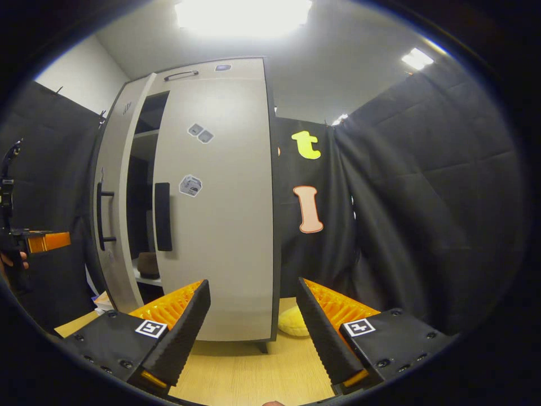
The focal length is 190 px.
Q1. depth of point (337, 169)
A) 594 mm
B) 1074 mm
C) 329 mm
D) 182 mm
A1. B)

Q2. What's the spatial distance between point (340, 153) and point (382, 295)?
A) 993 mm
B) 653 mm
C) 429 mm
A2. A)

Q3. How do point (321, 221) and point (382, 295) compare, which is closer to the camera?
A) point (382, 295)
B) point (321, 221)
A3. A)

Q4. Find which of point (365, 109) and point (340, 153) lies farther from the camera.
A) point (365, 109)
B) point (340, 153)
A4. B)

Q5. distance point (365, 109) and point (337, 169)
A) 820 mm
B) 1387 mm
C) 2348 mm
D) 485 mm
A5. D)

